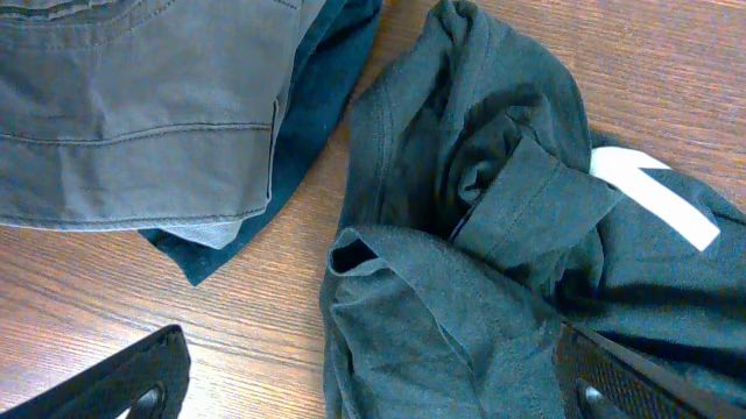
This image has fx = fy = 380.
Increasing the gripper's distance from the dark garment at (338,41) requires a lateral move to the right.
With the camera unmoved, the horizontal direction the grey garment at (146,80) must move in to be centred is right.
